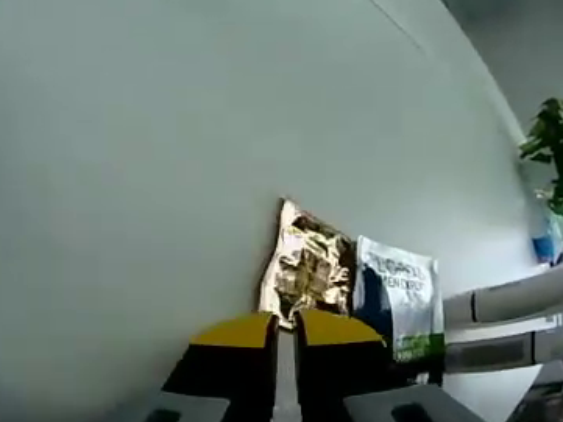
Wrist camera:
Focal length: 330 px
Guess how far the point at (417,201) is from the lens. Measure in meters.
about 0.288 m
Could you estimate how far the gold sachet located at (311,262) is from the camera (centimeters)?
about 17.6 cm
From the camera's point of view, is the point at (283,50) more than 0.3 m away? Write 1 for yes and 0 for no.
0
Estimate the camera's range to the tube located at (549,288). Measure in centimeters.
about 16.8 cm
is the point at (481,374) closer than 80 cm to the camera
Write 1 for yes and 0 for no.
1
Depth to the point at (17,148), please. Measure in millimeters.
about 100 mm
